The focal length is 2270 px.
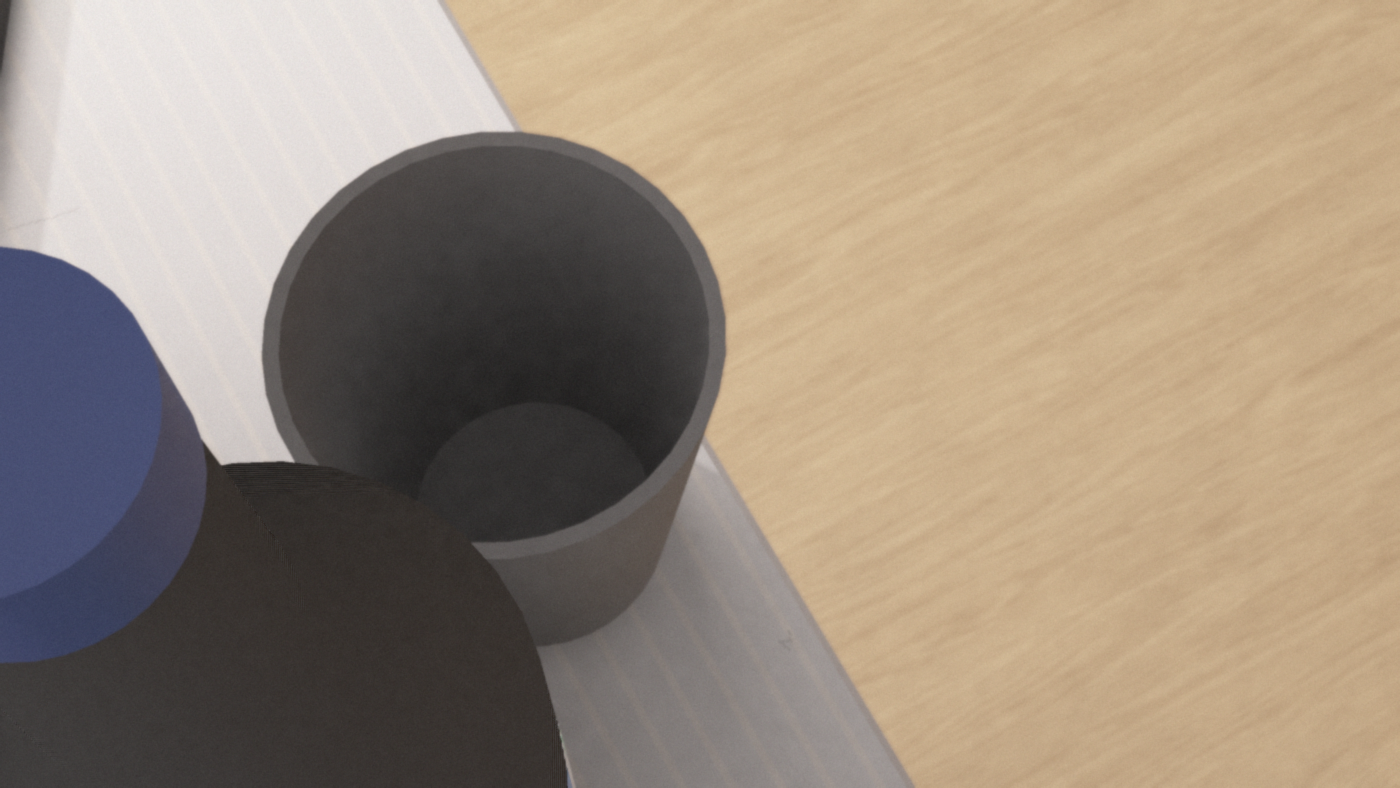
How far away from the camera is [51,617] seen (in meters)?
0.179

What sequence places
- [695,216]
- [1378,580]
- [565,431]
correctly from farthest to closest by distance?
[695,216] > [1378,580] > [565,431]

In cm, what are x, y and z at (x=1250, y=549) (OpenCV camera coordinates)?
(35.4, 10.0, 145.7)

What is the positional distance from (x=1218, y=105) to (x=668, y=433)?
1196mm

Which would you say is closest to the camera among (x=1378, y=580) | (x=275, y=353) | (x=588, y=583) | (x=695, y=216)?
(x=275, y=353)

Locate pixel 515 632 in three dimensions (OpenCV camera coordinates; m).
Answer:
(-0.023, 0.030, 0.285)

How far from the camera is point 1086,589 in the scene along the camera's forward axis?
1.448m

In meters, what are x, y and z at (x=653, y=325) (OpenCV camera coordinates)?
(-0.009, -0.013, 0.440)

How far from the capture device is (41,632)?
0.181 metres

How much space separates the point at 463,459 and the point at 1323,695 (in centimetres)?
104.5

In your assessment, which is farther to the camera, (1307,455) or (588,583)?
(1307,455)

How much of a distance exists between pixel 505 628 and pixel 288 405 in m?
0.123

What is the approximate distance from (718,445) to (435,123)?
0.966m

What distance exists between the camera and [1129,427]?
1.488 metres

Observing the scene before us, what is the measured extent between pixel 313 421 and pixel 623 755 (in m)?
0.107

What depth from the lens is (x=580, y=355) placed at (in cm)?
47.4

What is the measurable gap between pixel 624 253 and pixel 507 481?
81 millimetres

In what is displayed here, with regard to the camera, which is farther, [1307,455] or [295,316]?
[1307,455]

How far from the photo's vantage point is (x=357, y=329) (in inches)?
17.05

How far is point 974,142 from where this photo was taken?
1.565 m

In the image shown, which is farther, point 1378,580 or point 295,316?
point 1378,580

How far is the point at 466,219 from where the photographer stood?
430 millimetres

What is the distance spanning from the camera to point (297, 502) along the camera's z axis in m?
0.260
